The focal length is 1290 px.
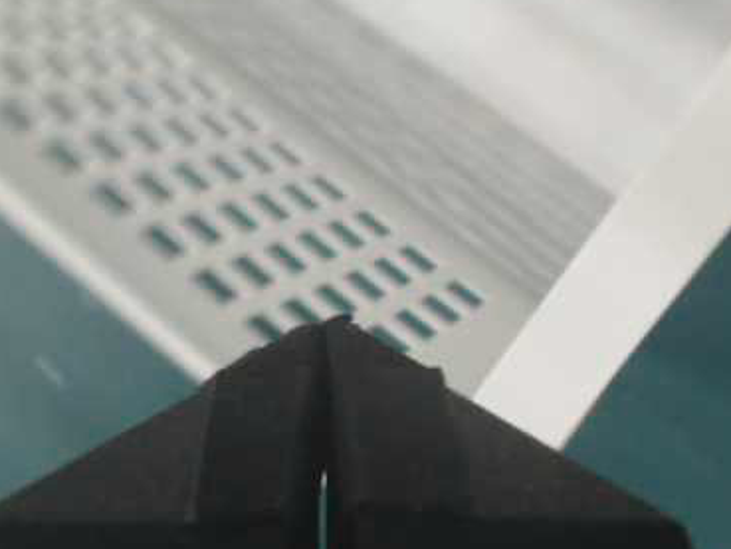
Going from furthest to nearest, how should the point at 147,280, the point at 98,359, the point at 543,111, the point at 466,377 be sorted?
the point at 98,359, the point at 543,111, the point at 466,377, the point at 147,280

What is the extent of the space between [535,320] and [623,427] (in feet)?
0.418

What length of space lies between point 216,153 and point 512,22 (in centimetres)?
8.3

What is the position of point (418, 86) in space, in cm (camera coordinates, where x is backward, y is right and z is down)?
(-34.8, 1.4, -5.0)

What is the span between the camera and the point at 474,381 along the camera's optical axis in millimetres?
297

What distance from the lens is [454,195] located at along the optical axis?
1.138 ft

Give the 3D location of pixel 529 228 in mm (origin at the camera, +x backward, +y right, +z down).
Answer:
(-340, 43, -12)

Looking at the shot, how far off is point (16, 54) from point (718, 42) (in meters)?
0.170

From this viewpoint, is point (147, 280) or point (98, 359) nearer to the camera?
point (147, 280)

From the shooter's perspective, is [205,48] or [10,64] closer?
[10,64]

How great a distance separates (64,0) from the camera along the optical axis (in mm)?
349

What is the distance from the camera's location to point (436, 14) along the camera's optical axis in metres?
0.344

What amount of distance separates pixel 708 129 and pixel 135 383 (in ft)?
0.756

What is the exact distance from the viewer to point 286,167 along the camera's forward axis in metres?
0.339

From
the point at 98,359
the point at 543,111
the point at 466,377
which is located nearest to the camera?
the point at 466,377

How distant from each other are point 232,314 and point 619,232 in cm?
9.0

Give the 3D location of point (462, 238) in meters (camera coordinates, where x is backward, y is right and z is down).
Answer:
(-0.347, 0.026, -0.009)

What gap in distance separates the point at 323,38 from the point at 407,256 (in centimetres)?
6.5

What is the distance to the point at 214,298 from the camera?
0.947ft

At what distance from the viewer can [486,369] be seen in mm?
305

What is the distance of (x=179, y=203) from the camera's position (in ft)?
0.970

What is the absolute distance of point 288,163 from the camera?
34.0 cm
